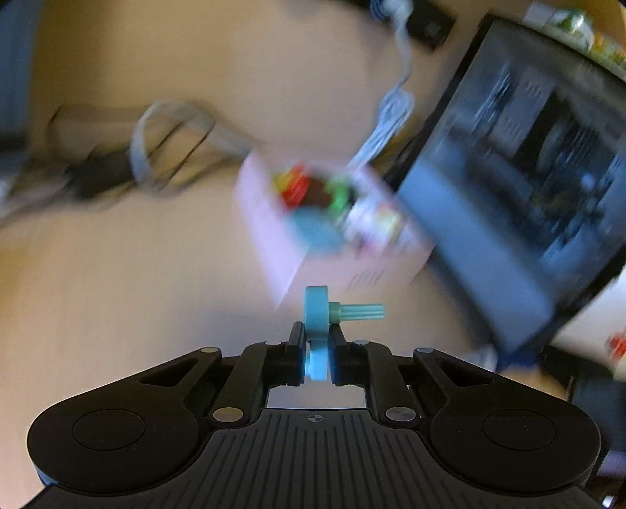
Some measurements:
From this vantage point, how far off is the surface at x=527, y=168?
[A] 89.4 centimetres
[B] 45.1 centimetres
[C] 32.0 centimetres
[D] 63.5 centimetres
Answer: C
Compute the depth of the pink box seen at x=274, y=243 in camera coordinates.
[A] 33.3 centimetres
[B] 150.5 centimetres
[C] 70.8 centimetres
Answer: A
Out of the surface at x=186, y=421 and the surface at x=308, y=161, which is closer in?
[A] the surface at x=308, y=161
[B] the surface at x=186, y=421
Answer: B
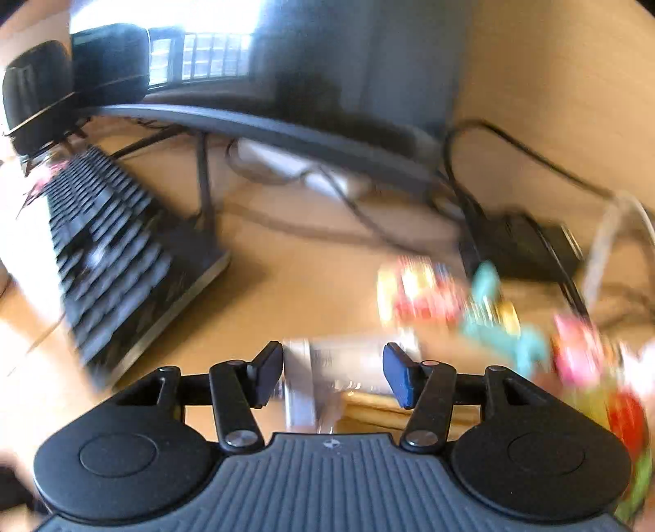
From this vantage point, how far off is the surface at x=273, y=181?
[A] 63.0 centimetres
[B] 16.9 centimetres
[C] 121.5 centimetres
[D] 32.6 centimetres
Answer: D
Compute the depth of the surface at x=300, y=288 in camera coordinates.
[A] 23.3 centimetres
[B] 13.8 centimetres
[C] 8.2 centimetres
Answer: A
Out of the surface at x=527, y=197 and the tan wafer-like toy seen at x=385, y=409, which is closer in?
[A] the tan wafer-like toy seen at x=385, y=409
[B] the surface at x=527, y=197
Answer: A
